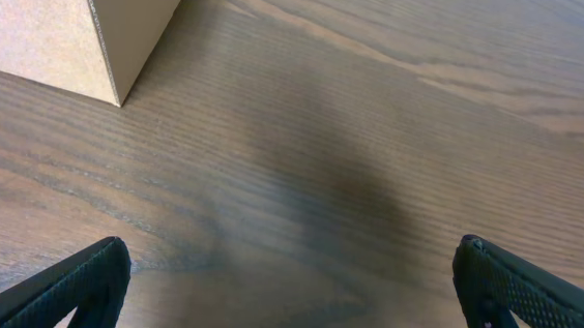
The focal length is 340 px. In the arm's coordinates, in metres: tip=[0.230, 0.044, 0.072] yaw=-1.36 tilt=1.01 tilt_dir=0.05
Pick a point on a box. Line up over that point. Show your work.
Box: at (66, 13)
Going straight down, the gripper lands at: (245, 299)
Gap right in the image ≈ -0.093 m
Gap up in the image ≈ 0.099 m
Image right, in the arm's axes = (cos(yaw), sin(yaw)) = (cos(-1.36), sin(-1.36)) = (0.209, -0.978)
Image up, in the arm's axes = (-sin(yaw), cos(yaw)) = (0.978, 0.209)
Move = gap right * image right + gap up * image up = -0.093 * (0.209, -0.978) + 0.099 * (0.978, 0.209) = (0.077, 0.112) m
Target = tip + move = (0.230, 0.044) + (0.077, 0.112) = (0.307, 0.156) m
Length of the move = sqrt(0.077^2 + 0.112^2) = 0.136 m
Lined up before moving (within 0.02 m)? 0.136 >= 0.02, so no
